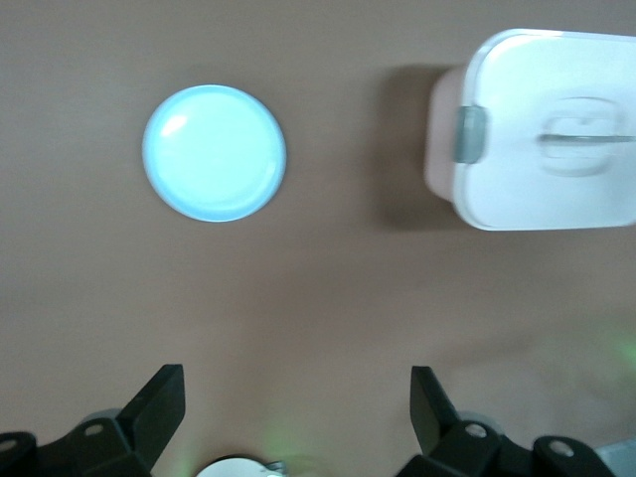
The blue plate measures 19.2 cm across.
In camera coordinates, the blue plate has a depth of 54.1 cm.
